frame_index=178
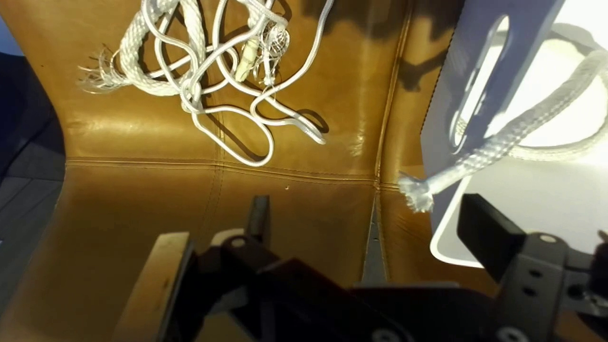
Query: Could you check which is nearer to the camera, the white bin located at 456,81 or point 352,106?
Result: The white bin located at 456,81
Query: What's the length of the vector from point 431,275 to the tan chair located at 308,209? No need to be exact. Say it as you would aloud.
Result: Six inches
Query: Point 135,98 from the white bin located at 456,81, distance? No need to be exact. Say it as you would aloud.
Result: Fourteen inches
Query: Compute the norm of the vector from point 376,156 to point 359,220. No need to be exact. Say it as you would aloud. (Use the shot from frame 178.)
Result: Three inches
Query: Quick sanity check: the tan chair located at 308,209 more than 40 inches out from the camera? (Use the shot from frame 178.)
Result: No
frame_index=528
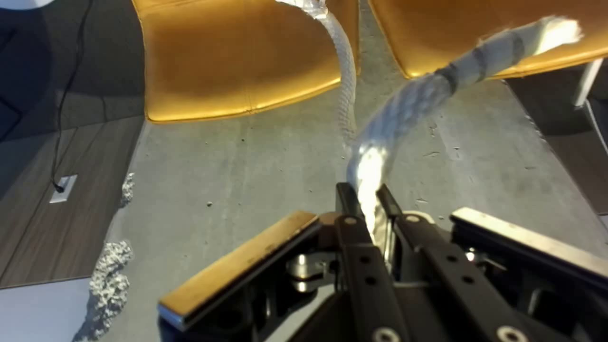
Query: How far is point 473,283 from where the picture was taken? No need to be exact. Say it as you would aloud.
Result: Three inches
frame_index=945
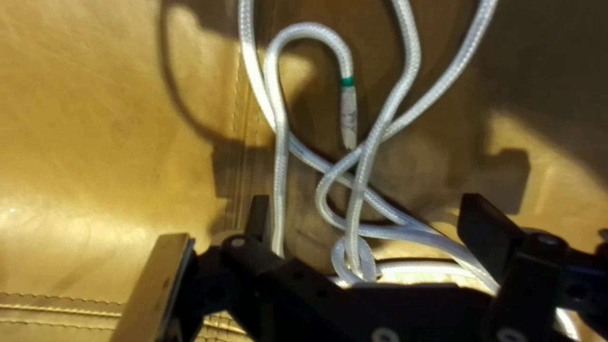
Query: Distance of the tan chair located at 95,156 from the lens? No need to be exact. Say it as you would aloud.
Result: Seven inches
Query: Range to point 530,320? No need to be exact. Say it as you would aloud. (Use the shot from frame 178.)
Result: Three inches
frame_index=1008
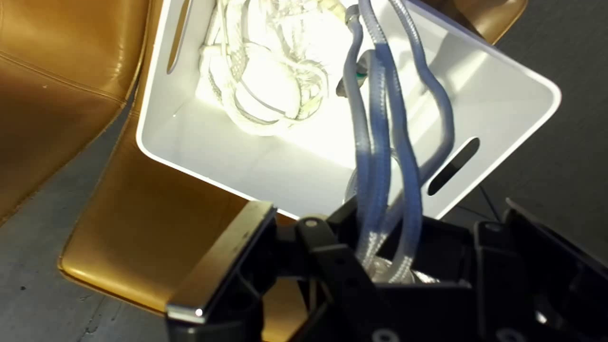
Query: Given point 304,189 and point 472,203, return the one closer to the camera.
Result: Point 304,189
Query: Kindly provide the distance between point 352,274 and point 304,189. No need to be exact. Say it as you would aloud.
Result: Seventeen inches
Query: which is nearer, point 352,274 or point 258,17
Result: Point 352,274
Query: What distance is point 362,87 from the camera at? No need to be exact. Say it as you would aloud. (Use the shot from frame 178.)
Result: Fifteen inches
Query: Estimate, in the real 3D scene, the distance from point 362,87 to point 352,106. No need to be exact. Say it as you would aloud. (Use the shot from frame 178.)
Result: One inch
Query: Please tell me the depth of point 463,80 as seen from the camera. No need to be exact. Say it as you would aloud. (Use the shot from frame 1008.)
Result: Nineteen inches
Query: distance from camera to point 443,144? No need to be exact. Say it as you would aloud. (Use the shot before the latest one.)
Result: Six inches
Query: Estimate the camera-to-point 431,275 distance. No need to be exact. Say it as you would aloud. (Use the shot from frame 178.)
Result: Fifteen inches
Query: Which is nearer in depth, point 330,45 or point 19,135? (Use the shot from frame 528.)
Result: Point 330,45
